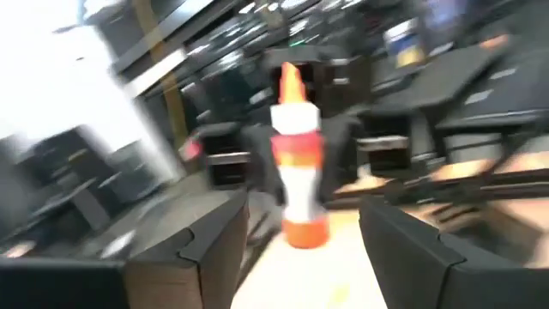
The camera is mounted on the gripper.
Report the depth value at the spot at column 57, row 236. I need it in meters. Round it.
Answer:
3.2 meters
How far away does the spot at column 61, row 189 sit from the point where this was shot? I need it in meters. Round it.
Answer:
3.5 meters
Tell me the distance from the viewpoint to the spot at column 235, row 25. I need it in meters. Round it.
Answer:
3.8 meters
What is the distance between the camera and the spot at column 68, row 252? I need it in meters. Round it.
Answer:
3.2 meters
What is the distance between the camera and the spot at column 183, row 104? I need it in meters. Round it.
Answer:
4.6 meters
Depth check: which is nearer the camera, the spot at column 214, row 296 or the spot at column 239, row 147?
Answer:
the spot at column 214, row 296
